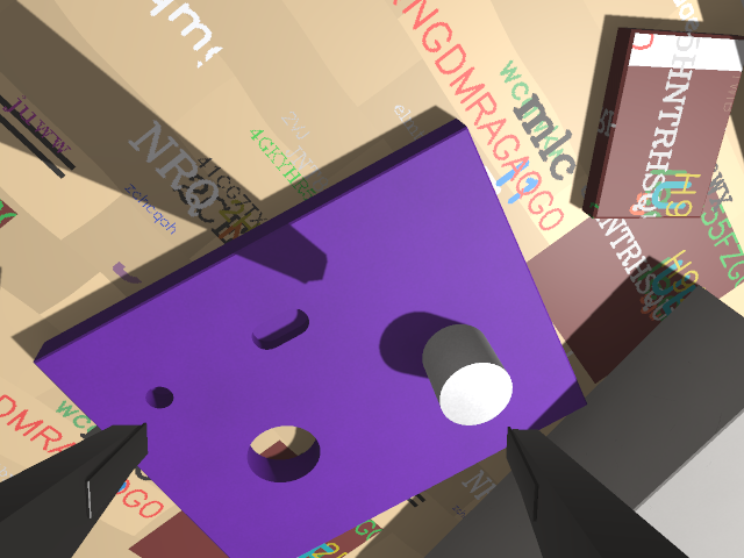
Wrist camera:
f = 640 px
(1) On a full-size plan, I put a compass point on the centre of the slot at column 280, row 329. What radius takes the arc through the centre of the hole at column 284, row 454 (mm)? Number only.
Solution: 44
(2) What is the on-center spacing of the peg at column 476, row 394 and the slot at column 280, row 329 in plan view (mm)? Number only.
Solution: 52
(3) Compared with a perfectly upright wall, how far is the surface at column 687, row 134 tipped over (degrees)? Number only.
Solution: 90
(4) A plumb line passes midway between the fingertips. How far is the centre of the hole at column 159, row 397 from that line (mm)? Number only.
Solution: 46
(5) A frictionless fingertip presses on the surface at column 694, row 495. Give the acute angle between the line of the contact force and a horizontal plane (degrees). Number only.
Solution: 90
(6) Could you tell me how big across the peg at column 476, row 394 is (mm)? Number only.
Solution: 20
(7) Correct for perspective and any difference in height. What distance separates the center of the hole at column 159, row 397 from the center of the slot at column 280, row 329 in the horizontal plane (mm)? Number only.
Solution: 38
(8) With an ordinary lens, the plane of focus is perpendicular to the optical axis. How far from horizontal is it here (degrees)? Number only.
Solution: 27
